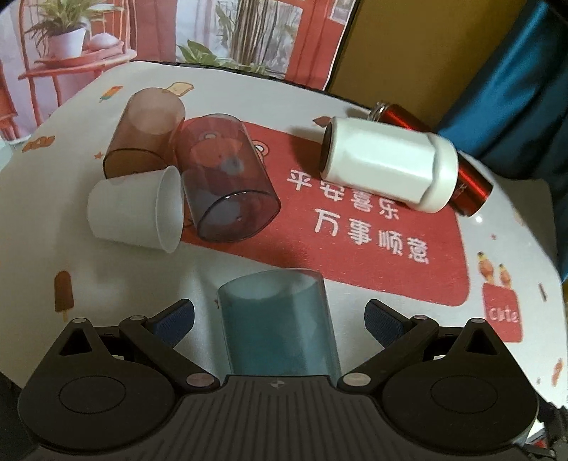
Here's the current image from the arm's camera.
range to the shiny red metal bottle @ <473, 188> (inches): 10.6
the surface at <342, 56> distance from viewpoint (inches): 19.8
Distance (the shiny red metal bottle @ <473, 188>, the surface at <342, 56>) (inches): 17.5
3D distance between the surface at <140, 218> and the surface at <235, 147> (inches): 3.5
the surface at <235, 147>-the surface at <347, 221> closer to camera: surface at <235, 147>
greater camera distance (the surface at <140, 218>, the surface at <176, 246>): surface at <176, 246>
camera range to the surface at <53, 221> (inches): 7.4
